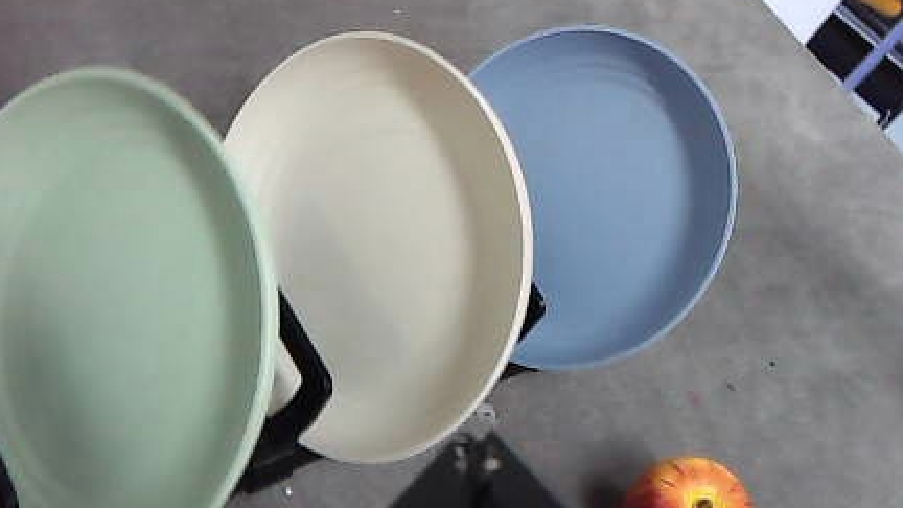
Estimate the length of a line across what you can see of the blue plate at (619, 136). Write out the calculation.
Real span ≈ 18.5 cm
Edge pixels: (590, 28), (638, 349)
Span in pixels = √((638 − 590)² + (349 − 28)²) = 325 px
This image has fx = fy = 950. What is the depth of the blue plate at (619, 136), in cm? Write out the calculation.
Distance = focal length × real span ÷ span in pixels = 950 × 18.5 ÷ 325 = 54.1 cm
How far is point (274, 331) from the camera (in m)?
0.343
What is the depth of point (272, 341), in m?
0.342
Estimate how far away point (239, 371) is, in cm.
35.4
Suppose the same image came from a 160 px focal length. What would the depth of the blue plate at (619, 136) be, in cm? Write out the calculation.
Distance = focal length × real span ÷ span in pixels = 160 × 18.5 ÷ 325 = 9.1 cm
